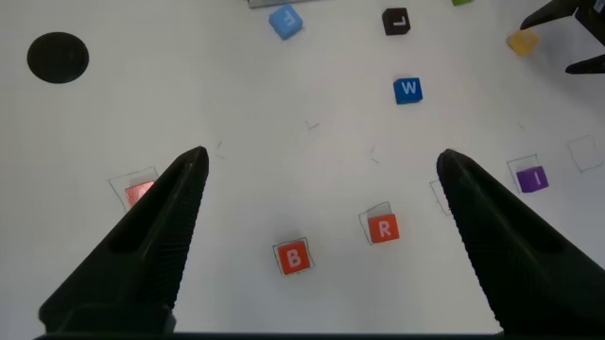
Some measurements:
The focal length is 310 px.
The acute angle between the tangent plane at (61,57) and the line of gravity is 89 degrees.
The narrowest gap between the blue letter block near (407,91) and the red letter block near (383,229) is 139 millimeters.
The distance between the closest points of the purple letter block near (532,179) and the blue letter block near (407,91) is 172 millimeters.
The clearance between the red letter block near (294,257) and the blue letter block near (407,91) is 208 millimeters.
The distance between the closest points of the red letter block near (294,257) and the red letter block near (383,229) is 75 millimeters.
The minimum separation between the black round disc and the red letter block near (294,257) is 283 millimeters.
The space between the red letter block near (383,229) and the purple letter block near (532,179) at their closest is 197 millimeters.
